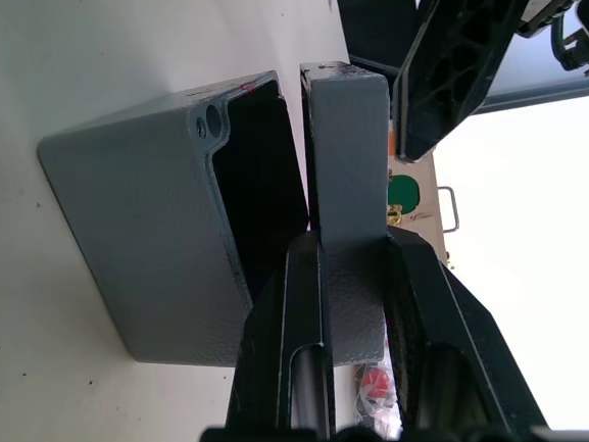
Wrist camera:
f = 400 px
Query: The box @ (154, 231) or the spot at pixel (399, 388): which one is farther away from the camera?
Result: box @ (154, 231)
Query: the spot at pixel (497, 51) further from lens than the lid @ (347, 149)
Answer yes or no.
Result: yes
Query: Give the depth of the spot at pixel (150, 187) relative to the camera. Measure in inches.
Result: 4
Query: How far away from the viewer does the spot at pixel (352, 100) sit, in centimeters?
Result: 8
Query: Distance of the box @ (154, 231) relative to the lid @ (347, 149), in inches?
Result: 2
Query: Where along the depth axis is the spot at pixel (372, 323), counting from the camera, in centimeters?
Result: 10
